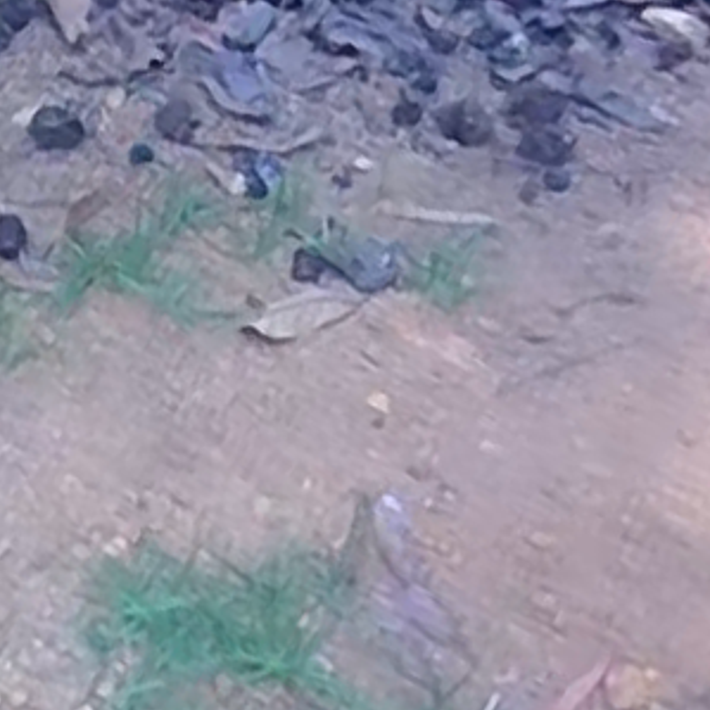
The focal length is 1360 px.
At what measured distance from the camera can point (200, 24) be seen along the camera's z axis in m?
1.171

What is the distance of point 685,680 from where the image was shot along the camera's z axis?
69.3 cm

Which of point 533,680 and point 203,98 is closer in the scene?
point 533,680

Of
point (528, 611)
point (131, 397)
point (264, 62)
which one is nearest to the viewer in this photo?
point (528, 611)

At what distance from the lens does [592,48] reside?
3.929 ft

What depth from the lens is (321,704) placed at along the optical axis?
25.09 inches

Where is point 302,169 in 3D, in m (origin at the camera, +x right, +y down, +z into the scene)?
(-0.040, -0.141, 1.033)

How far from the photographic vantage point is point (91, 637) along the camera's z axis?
0.646 metres

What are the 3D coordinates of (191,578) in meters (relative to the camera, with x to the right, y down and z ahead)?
(-0.081, 0.109, 0.676)

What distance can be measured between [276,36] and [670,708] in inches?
27.41

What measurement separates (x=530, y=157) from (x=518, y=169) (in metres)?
0.018

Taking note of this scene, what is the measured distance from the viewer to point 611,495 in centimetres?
76.4

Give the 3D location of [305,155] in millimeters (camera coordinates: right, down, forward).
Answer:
(-38, -154, 1050)

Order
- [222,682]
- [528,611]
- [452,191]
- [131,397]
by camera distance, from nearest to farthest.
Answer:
[222,682], [528,611], [131,397], [452,191]

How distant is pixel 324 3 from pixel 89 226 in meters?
0.424

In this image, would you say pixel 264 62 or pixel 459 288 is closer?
pixel 459 288

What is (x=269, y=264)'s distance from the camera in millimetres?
894

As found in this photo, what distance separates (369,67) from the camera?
1167 mm

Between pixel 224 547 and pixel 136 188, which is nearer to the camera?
pixel 224 547

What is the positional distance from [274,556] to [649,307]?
0.349m

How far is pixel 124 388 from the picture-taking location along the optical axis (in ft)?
2.595

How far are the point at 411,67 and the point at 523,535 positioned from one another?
0.562 meters

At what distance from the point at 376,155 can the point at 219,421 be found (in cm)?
35.8
